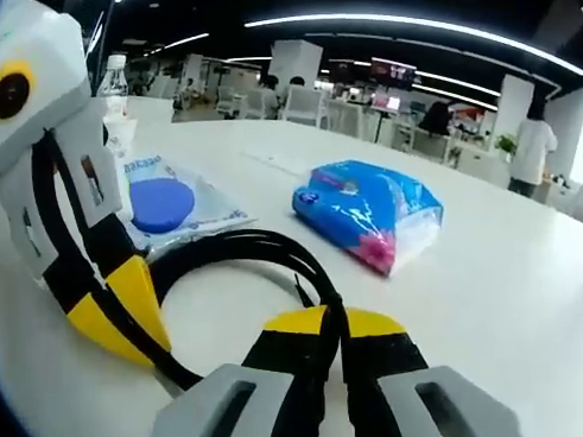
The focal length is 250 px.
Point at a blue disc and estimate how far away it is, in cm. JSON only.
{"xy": [163, 201], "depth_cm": 21.1}
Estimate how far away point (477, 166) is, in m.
2.467
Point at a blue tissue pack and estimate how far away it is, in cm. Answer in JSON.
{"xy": [369, 209], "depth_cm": 23.0}
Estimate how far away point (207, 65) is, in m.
4.446
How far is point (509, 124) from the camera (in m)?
3.778
